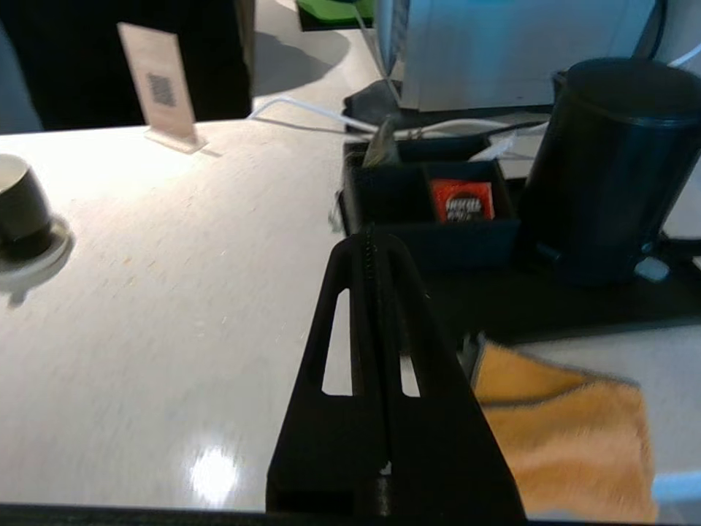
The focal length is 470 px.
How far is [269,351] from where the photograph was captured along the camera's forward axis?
413 mm

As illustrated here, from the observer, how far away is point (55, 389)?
386 mm

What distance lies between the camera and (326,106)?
701mm

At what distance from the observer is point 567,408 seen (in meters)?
0.355

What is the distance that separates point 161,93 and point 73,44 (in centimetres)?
29.3

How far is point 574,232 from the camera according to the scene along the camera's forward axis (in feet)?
1.376

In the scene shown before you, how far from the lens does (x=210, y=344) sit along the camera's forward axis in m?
0.418

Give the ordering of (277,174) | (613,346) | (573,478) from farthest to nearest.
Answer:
(277,174), (613,346), (573,478)

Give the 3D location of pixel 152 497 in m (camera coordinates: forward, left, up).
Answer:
(0.330, 0.143, -0.169)

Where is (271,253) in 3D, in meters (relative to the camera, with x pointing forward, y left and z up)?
(0.493, 0.084, 0.010)

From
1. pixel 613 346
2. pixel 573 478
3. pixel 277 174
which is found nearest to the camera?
pixel 573 478

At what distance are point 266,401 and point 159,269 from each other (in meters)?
0.193

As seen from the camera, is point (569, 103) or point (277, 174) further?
point (277, 174)

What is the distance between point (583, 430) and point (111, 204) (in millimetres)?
535

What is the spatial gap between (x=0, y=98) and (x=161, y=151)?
131.5 cm

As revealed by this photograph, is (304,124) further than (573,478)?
Yes

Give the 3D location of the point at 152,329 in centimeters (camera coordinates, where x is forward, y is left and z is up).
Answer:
(42.8, 18.4, -6.2)

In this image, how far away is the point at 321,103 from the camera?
2.326ft

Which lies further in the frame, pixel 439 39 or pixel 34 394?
pixel 439 39

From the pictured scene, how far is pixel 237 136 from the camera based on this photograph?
64.7 centimetres

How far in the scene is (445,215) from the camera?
1.529 ft

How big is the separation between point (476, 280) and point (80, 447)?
0.366m
